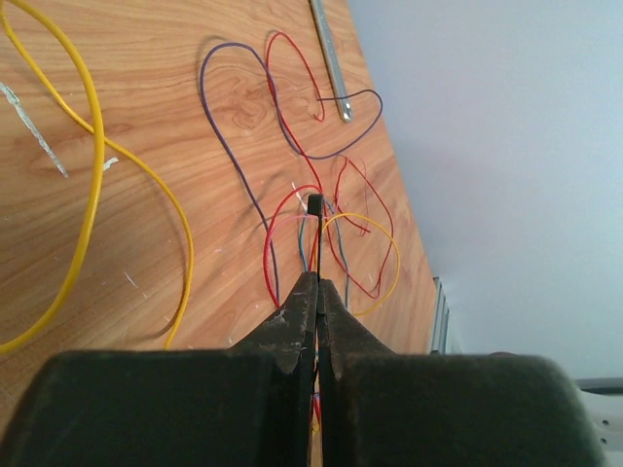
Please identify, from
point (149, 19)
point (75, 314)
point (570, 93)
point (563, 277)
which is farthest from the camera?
point (563, 277)

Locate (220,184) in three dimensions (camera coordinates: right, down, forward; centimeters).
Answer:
(-5.3, -2.9, 20.8)

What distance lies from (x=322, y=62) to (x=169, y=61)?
0.247 meters

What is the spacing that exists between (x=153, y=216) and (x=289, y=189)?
0.128 meters

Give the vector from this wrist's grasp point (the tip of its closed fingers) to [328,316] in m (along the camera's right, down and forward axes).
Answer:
(0.004, 0.002, -0.049)

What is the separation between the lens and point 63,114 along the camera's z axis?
0.137 metres

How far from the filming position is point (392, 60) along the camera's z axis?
0.634m

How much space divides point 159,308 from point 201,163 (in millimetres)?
80

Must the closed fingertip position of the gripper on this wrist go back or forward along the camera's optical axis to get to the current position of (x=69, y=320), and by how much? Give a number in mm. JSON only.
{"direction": "back", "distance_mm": 26}

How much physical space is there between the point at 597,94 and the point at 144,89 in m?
0.646

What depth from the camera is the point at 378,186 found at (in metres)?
0.492

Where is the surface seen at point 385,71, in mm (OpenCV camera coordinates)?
(116, -282, 643)

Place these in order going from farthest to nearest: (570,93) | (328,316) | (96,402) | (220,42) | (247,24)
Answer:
(570,93), (247,24), (220,42), (328,316), (96,402)

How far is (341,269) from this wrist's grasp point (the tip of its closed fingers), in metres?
0.181

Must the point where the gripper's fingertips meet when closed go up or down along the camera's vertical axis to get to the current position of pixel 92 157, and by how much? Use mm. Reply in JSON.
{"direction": "up", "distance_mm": 49}

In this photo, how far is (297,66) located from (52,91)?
24.4 centimetres

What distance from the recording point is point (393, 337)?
1.364 feet

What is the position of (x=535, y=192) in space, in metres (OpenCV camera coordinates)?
(0.369, -0.076, 0.636)

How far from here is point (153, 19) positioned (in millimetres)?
189

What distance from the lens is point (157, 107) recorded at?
0.179m

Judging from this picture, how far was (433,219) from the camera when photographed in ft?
2.337

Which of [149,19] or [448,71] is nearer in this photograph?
[149,19]

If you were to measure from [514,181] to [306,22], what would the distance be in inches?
17.66

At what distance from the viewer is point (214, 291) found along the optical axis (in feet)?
0.611

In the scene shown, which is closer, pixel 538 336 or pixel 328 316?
pixel 328 316

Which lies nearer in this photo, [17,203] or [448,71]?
[17,203]

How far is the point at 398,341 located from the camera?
0.428 m
